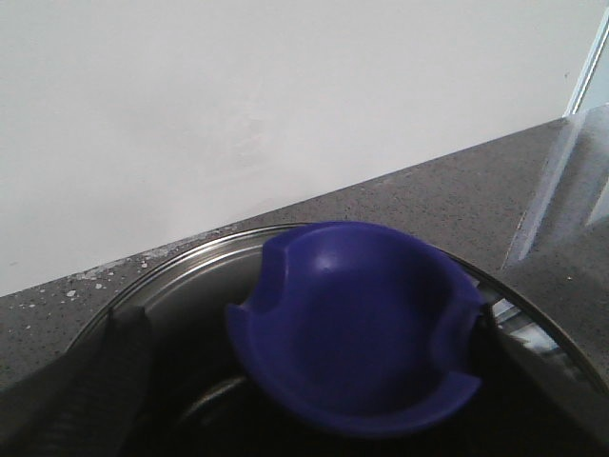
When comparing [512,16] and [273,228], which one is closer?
[273,228]

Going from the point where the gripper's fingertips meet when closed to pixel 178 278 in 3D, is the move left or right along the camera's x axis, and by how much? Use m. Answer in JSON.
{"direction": "left", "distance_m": 0.049}

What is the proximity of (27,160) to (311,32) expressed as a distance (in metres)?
0.23

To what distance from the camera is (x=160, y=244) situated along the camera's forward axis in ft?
1.32

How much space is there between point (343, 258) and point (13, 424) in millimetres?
83

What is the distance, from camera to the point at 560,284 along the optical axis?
0.41m

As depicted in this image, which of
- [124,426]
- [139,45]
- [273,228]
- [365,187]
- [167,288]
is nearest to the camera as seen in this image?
[124,426]

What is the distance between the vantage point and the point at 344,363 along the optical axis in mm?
106

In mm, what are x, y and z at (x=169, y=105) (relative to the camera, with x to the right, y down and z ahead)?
(-98, -76, 342)

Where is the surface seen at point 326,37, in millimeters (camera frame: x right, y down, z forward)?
(18, -142, 390)

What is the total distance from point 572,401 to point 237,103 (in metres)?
0.33

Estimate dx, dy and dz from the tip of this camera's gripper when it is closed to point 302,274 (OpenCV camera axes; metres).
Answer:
(0.000, -0.016, 0.006)

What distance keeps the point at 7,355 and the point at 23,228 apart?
0.279 feet

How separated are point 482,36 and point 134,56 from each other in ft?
1.18

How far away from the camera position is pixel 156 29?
0.31 metres

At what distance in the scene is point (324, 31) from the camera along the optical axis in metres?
0.39

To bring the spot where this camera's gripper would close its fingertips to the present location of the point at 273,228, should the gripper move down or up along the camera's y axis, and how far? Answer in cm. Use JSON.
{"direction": "up", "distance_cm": 2.5}

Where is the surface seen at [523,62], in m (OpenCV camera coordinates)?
(0.260, -0.175, 0.563)

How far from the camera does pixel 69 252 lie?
1.180 ft

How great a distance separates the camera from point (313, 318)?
4.55 inches

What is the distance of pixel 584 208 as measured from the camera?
49.9 centimetres

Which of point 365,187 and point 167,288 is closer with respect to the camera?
point 167,288

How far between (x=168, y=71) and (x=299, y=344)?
27.1 centimetres

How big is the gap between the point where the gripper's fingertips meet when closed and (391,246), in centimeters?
3.6

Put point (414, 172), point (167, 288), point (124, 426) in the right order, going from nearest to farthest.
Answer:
point (124, 426) → point (167, 288) → point (414, 172)

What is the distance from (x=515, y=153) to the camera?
58.0 cm

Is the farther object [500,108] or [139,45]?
[500,108]
